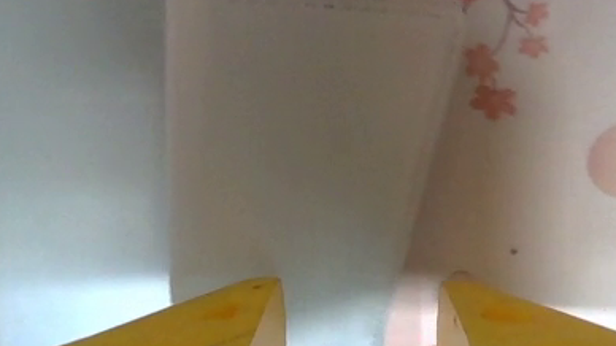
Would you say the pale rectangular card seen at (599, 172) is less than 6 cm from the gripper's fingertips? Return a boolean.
True
